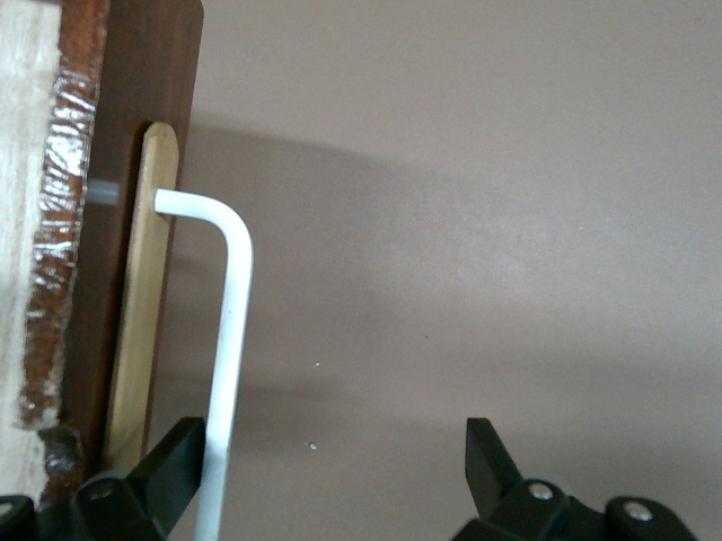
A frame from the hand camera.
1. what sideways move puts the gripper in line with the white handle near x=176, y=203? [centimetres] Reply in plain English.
The horizontal offset in the image from the tool tip to the white handle near x=176, y=203 is 4.7 cm left.
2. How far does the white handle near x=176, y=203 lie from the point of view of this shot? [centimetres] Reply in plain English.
The white handle near x=176, y=203 appears at a camera distance of 13.2 cm.
